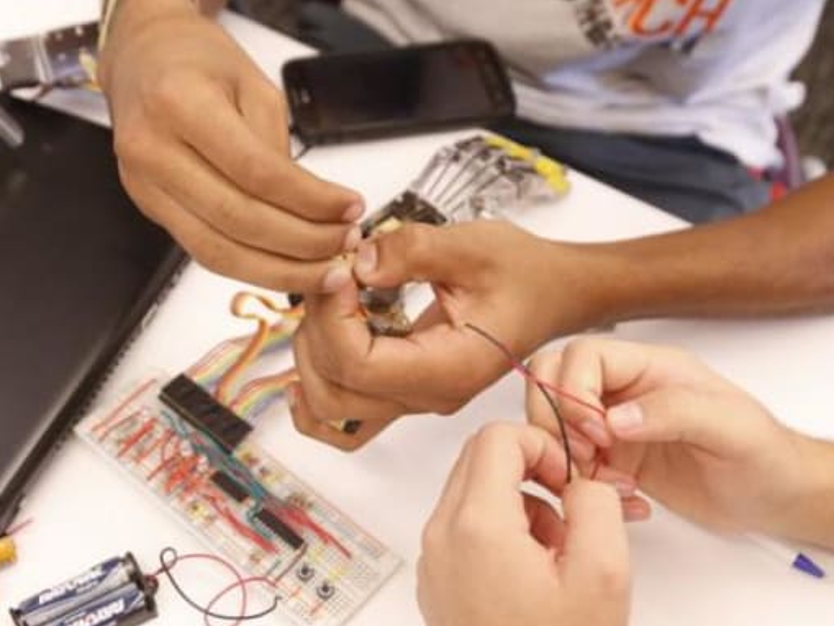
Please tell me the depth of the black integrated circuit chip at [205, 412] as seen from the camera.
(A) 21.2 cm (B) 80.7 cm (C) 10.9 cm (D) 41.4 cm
(B)

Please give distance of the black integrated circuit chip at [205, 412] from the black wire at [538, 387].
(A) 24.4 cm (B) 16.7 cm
(B)

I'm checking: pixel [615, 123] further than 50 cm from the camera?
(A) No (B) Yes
(B)

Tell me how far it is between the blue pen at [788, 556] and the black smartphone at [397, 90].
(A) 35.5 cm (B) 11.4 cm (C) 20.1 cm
(A)

